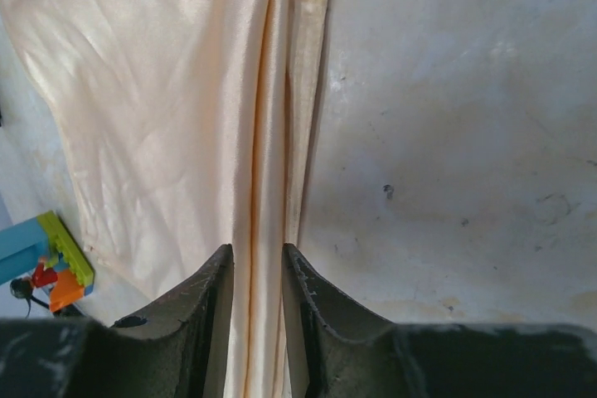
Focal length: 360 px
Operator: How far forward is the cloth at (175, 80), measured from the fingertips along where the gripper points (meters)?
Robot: 0.081
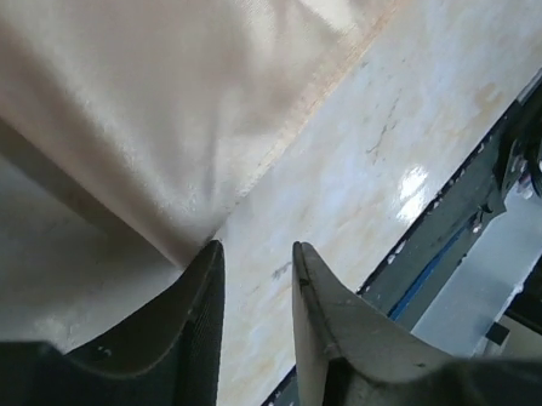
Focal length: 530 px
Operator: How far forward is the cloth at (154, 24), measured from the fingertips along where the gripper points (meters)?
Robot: 0.010
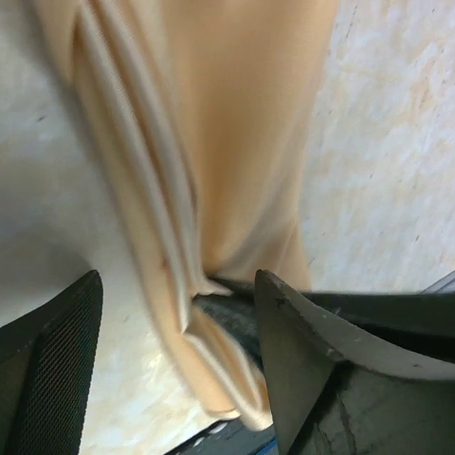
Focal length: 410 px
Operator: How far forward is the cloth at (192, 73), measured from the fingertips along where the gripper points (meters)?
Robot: 0.053
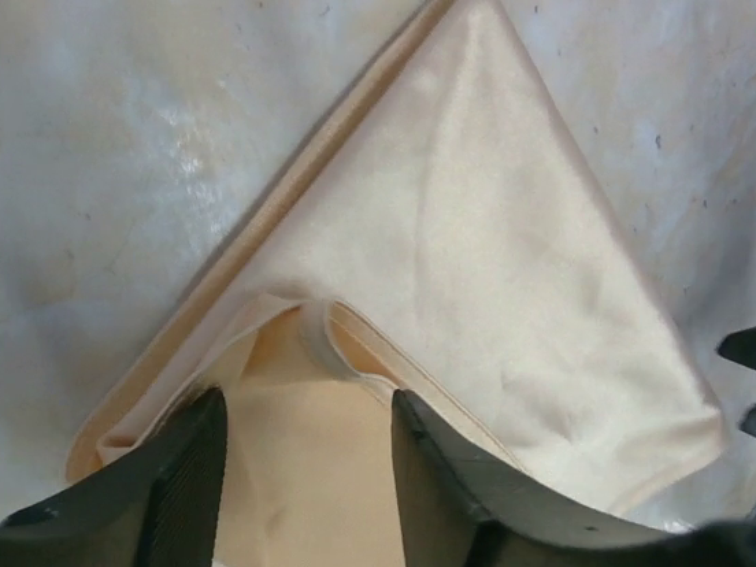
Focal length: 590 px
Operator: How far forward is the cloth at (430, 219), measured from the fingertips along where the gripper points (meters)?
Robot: 0.063
